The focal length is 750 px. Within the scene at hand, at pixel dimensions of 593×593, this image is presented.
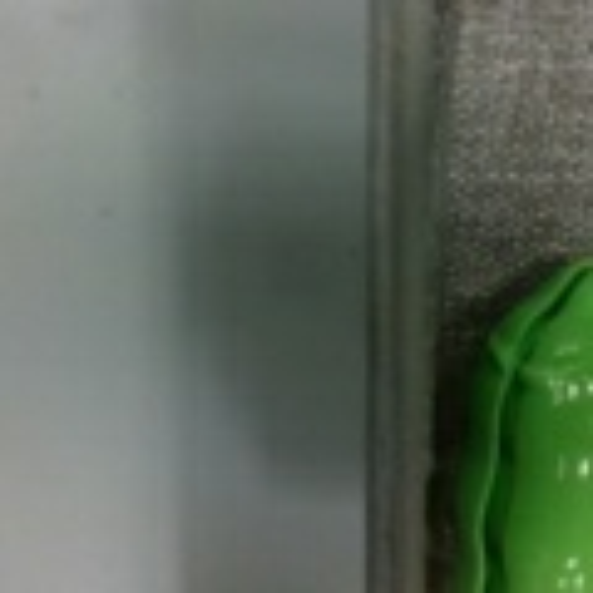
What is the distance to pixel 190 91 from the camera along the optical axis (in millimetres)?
225

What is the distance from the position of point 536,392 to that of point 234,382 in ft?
0.467

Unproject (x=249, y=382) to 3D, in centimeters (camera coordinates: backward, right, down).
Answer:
(-25.7, -2.5, 2.2)

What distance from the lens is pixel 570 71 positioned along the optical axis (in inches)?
5.36

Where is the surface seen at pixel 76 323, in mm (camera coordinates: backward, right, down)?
(-247, -80, 1)

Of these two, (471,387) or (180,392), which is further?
(180,392)

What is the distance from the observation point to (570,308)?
0.136 m

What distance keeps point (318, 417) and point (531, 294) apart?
0.437ft

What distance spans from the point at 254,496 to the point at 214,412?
0.036m

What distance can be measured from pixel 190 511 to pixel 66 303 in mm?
86

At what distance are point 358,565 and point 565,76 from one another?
20.2 centimetres

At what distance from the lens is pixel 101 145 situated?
23.1 centimetres

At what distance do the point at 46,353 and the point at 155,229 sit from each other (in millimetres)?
56

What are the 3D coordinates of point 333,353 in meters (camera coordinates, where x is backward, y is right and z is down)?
(-0.256, 0.004, 0.011)

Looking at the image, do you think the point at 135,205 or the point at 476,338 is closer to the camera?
the point at 476,338

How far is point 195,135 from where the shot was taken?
0.230 metres

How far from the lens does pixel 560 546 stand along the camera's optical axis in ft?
0.453

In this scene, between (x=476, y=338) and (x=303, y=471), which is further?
(x=303, y=471)

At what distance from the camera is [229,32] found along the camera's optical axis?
0.723ft

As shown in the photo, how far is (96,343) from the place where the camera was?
24.9 cm

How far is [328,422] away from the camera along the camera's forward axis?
264 mm
